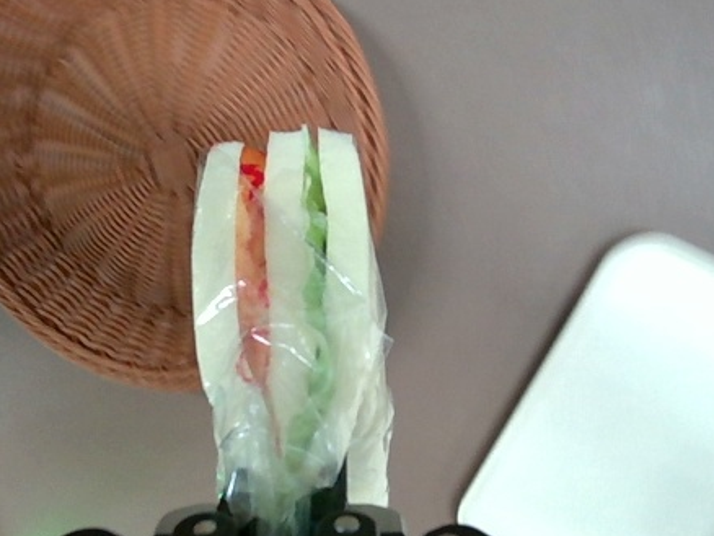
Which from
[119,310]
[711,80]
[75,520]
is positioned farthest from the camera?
[75,520]

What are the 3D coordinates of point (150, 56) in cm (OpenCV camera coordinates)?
(-13.5, -13.8, 41.3)

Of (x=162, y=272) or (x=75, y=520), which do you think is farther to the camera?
(x=75, y=520)

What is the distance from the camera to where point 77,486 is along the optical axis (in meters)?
0.522

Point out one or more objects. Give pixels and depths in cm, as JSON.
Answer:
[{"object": "reddish-brown basket", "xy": [88, 144], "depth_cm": 43.4}, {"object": "cream tray", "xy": [657, 422], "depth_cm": 43.2}, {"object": "sandwich", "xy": [286, 308], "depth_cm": 14.8}]

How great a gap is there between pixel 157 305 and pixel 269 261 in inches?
12.81

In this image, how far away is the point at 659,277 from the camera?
0.407 m

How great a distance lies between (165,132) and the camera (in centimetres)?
42.4

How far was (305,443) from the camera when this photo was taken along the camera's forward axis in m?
0.137

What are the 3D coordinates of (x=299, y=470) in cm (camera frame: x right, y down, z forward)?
(-1.2, 4.3, 13.4)

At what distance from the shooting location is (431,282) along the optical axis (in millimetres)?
434

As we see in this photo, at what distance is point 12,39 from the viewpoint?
0.402 meters

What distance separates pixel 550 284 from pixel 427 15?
0.191 metres

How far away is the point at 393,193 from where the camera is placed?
0.423 meters

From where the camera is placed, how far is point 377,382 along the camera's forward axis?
15.5cm

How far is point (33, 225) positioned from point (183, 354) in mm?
142

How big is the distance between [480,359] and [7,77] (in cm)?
36.8
